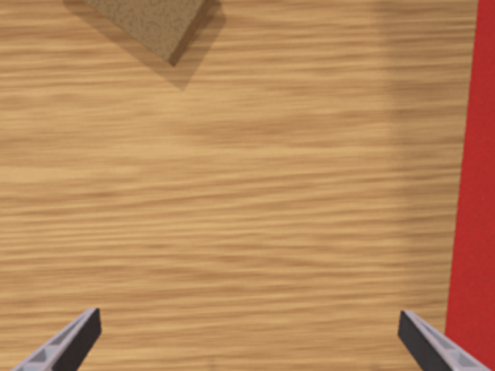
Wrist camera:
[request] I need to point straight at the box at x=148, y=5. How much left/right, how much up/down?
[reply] 5.6 cm left; 13.1 cm up
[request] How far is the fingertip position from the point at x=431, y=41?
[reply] approx. 22.3 cm
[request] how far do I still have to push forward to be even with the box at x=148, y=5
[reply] approx. 12.0 cm
